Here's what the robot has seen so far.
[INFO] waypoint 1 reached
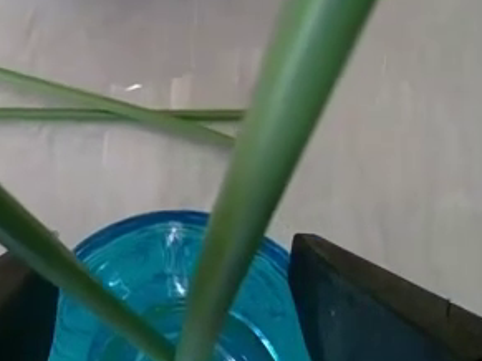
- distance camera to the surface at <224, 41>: 20.9cm
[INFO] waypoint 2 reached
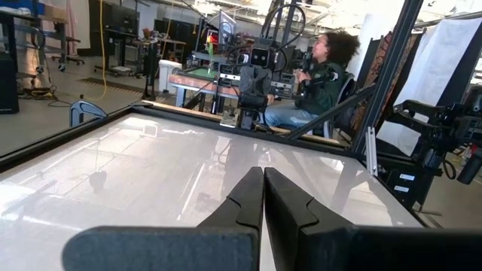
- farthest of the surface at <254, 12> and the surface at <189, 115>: The surface at <254, 12>
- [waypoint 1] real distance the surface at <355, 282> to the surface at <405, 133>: 13.9cm
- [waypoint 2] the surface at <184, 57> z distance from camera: 456.0cm
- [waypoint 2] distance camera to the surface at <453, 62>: 210.8cm
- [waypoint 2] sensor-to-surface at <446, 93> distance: 210.3cm
